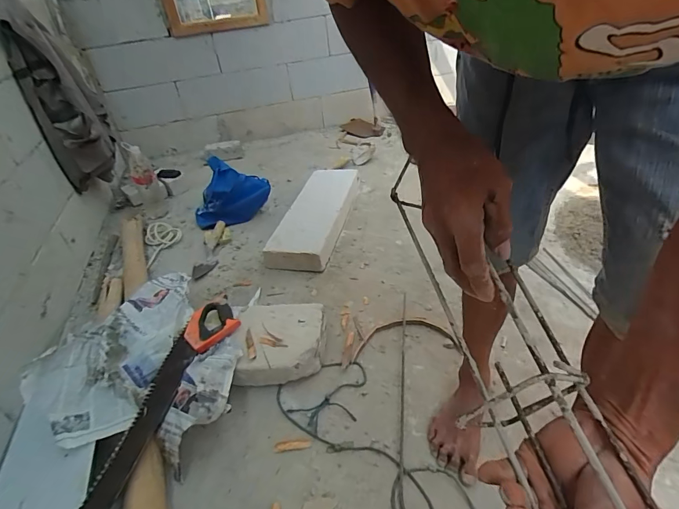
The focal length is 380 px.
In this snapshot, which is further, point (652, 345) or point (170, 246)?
point (170, 246)

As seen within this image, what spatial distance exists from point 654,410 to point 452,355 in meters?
0.703

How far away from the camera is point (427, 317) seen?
3.497ft

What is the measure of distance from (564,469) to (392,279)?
91.9 centimetres

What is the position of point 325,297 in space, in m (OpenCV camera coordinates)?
(-0.044, 0.130, 1.170)

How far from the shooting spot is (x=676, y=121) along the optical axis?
389 millimetres

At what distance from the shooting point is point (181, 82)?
2.164 m

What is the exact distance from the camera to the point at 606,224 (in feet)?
1.655

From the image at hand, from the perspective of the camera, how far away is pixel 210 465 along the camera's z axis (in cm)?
80.0

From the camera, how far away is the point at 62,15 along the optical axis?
1.806 meters

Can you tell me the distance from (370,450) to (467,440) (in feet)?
0.630

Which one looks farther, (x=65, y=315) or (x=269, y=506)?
(x=65, y=315)

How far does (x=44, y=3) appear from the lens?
168.7cm

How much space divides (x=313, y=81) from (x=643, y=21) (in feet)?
7.574

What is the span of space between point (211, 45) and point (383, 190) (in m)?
1.319

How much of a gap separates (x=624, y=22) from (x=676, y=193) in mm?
305

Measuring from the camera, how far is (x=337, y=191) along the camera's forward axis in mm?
1519

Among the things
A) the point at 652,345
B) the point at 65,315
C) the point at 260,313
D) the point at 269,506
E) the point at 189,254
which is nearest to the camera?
the point at 652,345

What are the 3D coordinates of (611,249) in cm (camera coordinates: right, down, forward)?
(35.6, -0.7, 49.6)

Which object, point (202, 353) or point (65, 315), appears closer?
point (202, 353)

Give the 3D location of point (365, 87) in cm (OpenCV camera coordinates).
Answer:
(15.8, -101.3, 227.3)

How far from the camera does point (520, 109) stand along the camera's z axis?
20.14 inches

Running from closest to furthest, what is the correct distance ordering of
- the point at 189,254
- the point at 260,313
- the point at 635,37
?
1. the point at 635,37
2. the point at 260,313
3. the point at 189,254
